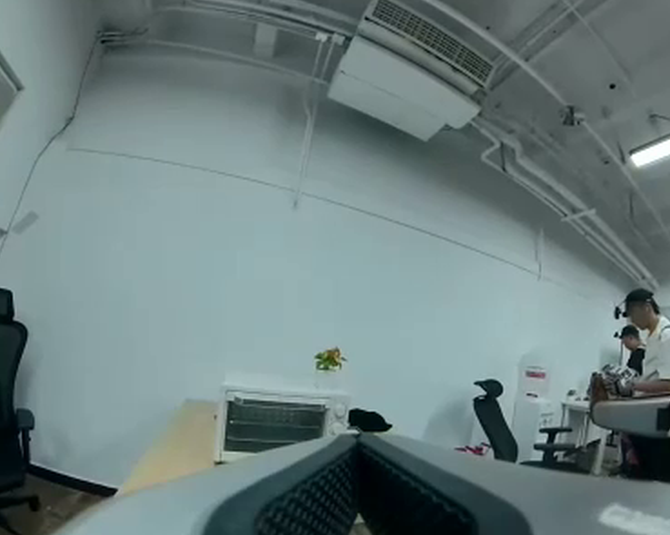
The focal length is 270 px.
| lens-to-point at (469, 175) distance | 2.45 m |
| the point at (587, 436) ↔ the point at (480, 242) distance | 3.16 m |
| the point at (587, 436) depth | 2.38 m |
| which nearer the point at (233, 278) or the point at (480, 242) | the point at (233, 278) |
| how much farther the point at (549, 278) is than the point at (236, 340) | 1.09 m |
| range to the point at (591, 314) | 2.88 m |
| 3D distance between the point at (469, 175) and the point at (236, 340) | 2.47 m |
